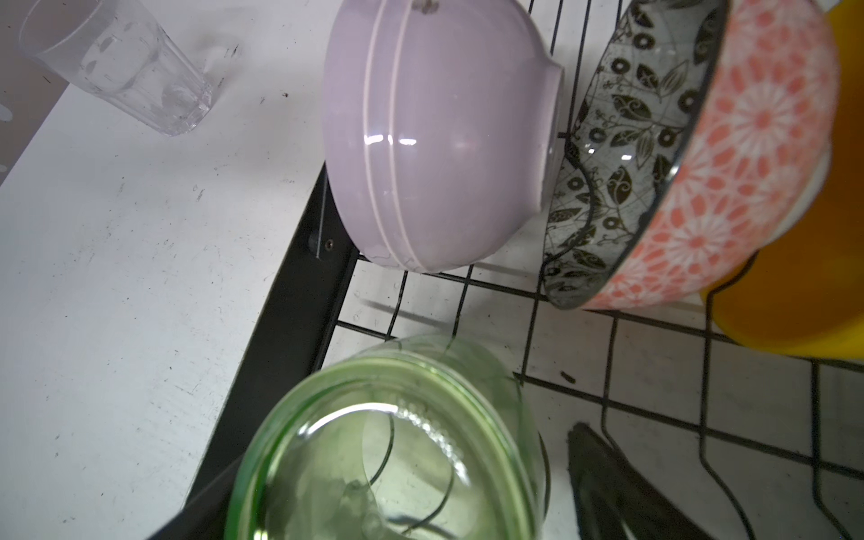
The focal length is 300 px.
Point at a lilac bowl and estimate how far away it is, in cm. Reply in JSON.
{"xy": [442, 75], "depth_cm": 8.5}
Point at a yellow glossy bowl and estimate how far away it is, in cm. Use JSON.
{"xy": [784, 327], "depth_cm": 9.9}
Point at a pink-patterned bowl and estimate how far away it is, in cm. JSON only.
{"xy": [757, 141], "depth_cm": 6.5}
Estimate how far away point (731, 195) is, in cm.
6.9
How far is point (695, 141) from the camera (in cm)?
6.4
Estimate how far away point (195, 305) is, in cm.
22.6
